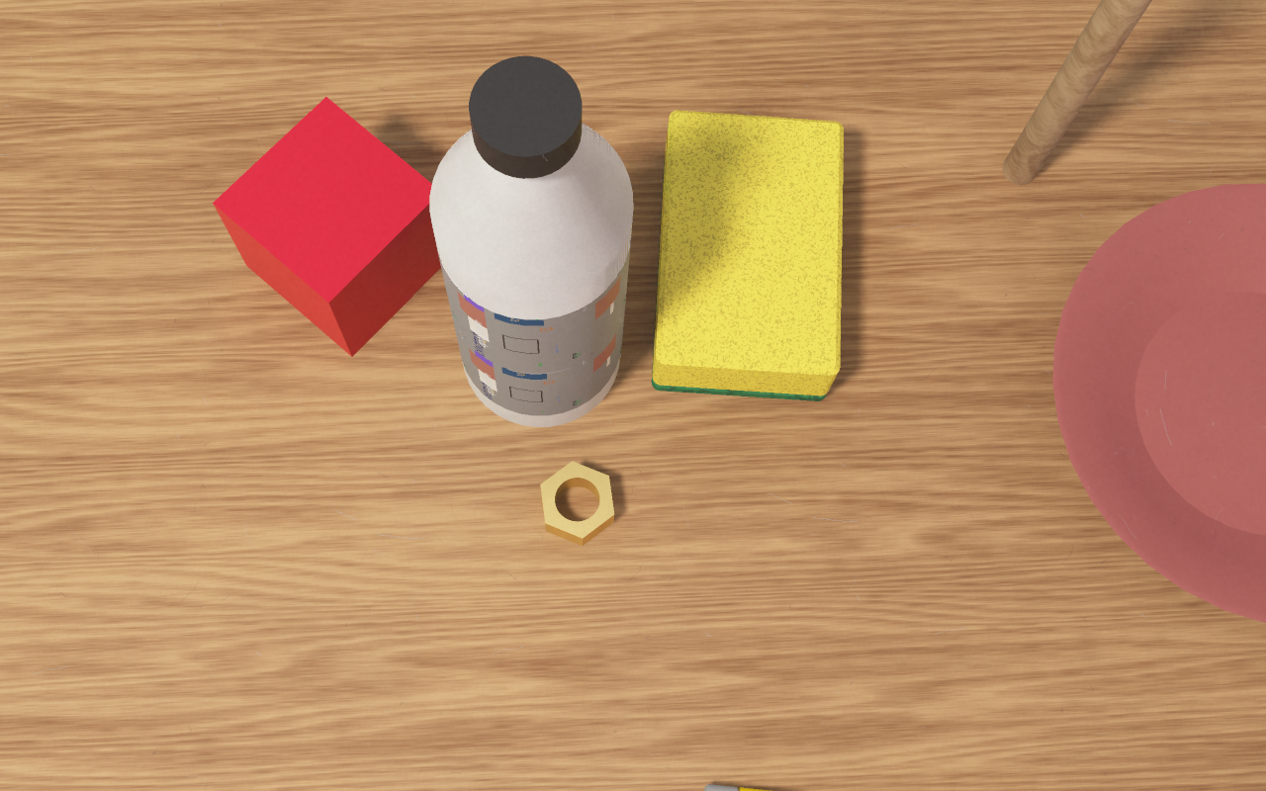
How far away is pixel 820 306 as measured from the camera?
550mm

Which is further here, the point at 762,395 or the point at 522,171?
the point at 762,395

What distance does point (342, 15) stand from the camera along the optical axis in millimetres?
620

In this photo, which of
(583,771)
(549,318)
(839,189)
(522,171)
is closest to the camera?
(522,171)

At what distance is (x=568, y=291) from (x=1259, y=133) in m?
0.342

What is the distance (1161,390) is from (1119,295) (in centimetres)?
4.1

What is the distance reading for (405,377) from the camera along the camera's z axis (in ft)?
1.877

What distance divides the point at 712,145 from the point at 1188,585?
239mm

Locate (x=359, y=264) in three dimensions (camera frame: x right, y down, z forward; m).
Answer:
(-0.097, -0.046, 0.524)

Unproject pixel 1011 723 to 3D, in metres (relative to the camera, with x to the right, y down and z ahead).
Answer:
(0.138, 0.120, 0.540)

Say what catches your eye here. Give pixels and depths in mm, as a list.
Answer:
- nut (582, 480): 551 mm
- sponge (750, 256): 556 mm

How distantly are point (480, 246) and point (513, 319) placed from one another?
0.036 metres

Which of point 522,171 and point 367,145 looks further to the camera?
point 367,145

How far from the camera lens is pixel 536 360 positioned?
494 mm

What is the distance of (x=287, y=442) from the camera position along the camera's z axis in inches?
22.14

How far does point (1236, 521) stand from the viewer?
0.562m

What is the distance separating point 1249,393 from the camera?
57.9cm

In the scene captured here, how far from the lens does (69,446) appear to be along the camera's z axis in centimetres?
55.9
